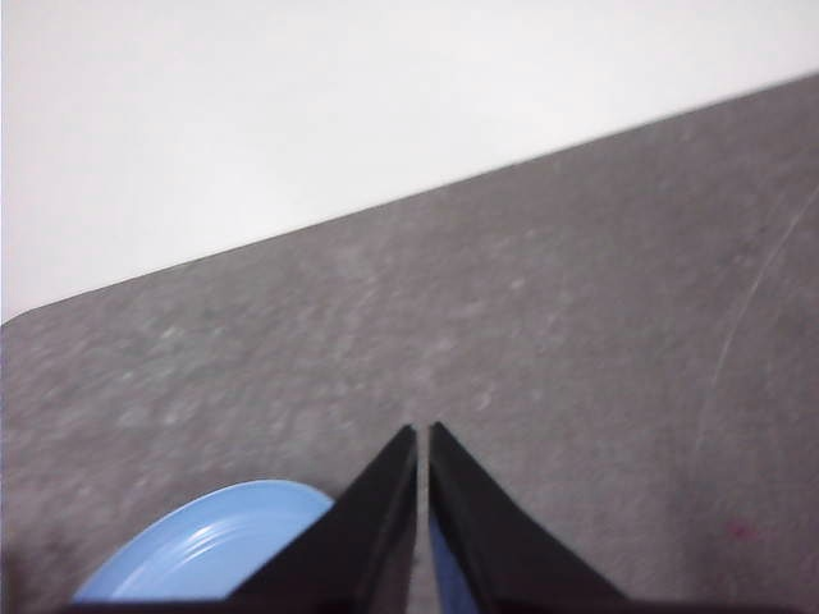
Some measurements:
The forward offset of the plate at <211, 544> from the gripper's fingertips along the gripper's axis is 17.7 cm.
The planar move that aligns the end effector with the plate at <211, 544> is 12.9 cm left and 19.5 cm down.
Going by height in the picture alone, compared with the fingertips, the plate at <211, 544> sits lower.
